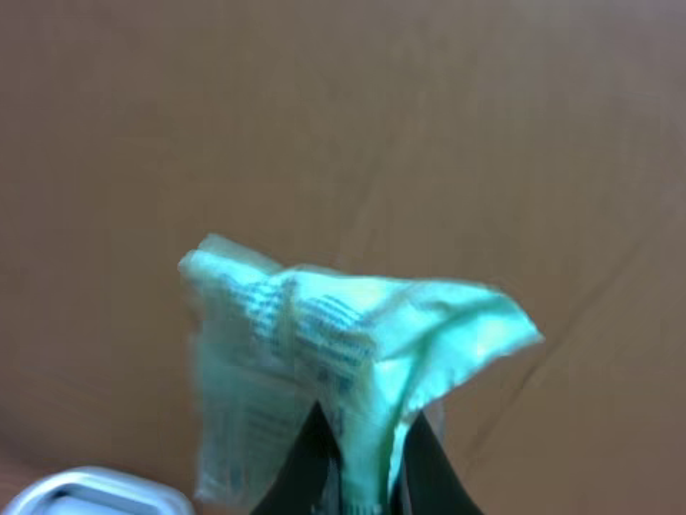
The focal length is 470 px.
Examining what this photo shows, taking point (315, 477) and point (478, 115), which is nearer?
point (315, 477)

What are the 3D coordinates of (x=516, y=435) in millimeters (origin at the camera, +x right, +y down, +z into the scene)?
(114, 116, 294)

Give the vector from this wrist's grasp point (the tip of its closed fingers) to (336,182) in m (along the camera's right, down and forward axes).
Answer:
(-0.011, -0.075, 0.159)

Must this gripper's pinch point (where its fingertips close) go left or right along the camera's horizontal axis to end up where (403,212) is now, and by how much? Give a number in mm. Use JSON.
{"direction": "right", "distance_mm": 26}

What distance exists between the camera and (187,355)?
1.029 feet

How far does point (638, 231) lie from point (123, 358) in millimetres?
329

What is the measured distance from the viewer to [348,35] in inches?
8.89

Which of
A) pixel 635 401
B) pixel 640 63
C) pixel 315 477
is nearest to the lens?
pixel 315 477

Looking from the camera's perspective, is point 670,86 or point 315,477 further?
point 670,86

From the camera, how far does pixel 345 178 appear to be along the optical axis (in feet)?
0.826

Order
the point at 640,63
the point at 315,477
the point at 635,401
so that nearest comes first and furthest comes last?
the point at 315,477
the point at 640,63
the point at 635,401

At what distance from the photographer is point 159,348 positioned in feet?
1.038

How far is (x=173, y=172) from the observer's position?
26.9cm

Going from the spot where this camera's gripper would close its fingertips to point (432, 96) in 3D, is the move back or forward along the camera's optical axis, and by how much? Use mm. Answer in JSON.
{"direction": "forward", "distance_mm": 134}

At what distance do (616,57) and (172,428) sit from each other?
35.6 centimetres

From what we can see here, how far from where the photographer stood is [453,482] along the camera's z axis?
0.061 metres

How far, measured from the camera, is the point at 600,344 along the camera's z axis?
262 millimetres

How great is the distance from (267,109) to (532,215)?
0.495 ft

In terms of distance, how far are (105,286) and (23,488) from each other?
0.167m

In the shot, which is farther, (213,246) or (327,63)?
(213,246)

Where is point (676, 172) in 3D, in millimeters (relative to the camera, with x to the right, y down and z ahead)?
(171, -44, 222)

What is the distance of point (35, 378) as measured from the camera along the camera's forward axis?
34.6 centimetres

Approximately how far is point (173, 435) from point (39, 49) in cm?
25.6

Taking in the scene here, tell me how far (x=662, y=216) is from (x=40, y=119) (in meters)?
0.346

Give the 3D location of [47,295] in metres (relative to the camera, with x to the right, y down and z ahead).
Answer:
(-0.192, 0.025, 0.318)

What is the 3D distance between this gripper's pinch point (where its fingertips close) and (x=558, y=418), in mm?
240

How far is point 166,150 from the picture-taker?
0.266m
